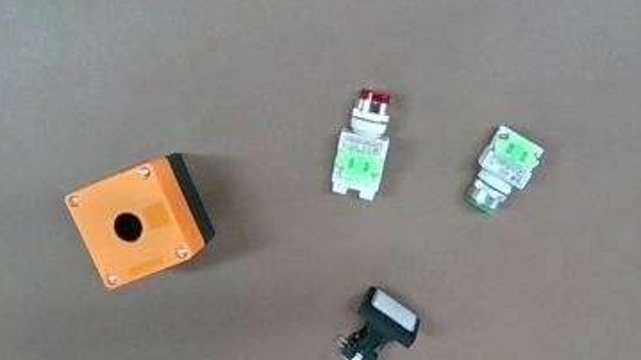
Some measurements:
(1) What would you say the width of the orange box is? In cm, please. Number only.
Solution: 8.8
